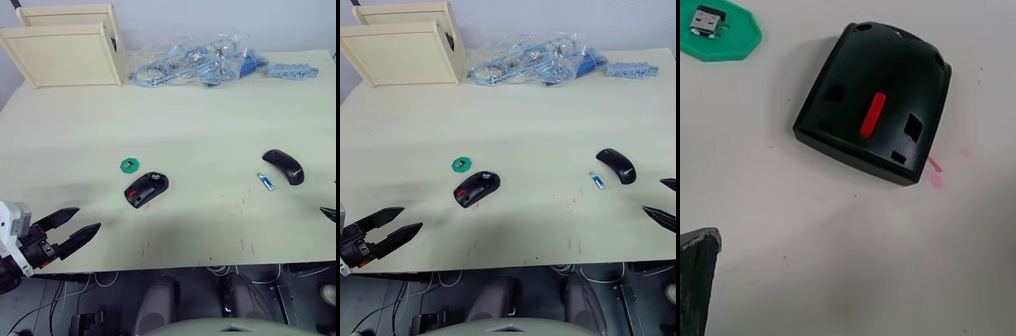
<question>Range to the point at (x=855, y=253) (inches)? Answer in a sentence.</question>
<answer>The point at (x=855, y=253) sits about 6.5 inches away.</answer>
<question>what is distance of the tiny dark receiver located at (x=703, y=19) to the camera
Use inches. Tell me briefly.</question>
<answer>Looks like 8.0 inches.</answer>
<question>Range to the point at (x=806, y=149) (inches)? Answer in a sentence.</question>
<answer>It's roughly 7.5 inches from the lens.</answer>
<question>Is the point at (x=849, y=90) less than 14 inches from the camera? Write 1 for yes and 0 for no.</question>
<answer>1</answer>
